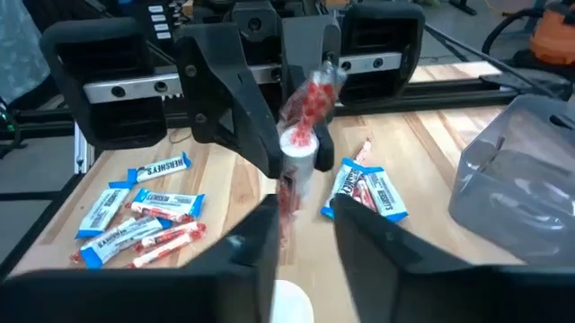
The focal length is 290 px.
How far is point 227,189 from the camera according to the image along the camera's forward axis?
0.40 m

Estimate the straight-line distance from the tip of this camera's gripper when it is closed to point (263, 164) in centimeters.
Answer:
2.5

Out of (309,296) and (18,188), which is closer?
(309,296)

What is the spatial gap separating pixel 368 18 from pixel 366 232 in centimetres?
12.2

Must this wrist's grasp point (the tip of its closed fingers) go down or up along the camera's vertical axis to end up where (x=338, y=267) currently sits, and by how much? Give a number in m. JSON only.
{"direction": "down", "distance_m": 0.093}

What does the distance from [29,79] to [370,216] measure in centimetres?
323.6

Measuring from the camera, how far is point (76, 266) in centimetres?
31.8

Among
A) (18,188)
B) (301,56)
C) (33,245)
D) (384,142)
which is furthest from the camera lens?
(18,188)

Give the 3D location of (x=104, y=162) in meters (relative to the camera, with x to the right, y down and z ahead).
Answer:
(-0.287, 0.007, 0.460)

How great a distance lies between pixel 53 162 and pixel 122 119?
227.1cm

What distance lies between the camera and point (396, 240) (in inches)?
2.76

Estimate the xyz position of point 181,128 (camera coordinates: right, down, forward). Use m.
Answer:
(-0.187, -0.053, 0.521)

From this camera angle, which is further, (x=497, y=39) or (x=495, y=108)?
(x=497, y=39)

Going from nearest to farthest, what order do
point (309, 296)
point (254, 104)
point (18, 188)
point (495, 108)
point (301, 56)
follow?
point (254, 104) < point (301, 56) < point (309, 296) < point (495, 108) < point (18, 188)

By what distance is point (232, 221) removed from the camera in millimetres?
354

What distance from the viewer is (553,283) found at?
0.115 feet

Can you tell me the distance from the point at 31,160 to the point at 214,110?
2476 millimetres

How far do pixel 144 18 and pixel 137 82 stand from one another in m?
1.65

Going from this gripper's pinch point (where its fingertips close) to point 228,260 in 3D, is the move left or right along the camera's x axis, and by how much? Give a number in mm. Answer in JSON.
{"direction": "left", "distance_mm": 22}

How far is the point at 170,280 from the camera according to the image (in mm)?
34

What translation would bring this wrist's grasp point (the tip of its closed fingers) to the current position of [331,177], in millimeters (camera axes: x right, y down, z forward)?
(52, 7, 290)

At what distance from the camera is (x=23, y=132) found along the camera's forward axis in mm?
535

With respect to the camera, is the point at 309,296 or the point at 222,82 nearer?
the point at 222,82

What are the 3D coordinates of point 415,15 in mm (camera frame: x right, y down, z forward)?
(68, -75, 152)

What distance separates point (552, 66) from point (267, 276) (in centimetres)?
301.1

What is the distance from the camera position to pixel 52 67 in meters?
0.12

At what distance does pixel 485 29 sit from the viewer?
9.587ft
